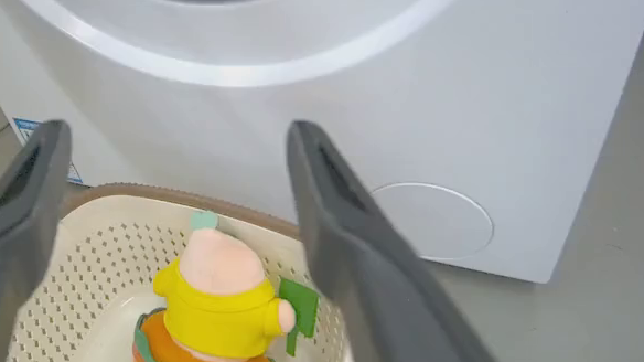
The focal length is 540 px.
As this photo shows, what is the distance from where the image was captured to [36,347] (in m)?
0.49

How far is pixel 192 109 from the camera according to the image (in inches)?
20.45

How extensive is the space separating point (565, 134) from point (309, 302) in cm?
23.0

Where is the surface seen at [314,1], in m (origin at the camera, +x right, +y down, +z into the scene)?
(-0.004, -0.140, 0.425)

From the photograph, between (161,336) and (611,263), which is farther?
(611,263)

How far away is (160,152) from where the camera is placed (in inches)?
22.98

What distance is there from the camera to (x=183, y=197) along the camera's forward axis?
50.2 cm

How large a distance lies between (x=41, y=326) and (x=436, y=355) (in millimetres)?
511

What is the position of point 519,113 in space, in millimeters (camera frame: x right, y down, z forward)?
(140, -52, 445)

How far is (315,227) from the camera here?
0.313 feet

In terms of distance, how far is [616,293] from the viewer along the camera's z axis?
621 mm

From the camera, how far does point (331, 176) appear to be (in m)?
0.10

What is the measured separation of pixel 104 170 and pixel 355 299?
614 millimetres

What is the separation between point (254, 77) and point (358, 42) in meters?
0.10

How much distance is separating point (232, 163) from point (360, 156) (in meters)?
0.14

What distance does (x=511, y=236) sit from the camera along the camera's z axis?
550 millimetres

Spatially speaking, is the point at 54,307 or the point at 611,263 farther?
the point at 611,263

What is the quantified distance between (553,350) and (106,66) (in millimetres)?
493

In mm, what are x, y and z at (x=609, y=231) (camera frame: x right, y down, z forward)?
(290, 48, 671)

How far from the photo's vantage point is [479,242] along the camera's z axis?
0.56 m
